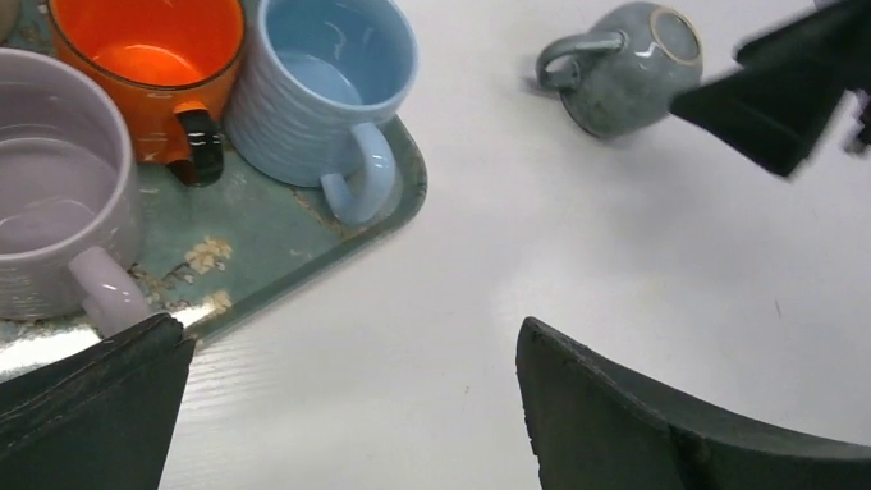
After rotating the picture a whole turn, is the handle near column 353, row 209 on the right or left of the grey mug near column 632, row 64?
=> left
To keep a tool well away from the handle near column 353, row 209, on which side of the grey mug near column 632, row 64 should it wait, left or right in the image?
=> right
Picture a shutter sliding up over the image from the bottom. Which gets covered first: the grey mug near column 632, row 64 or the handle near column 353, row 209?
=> the handle
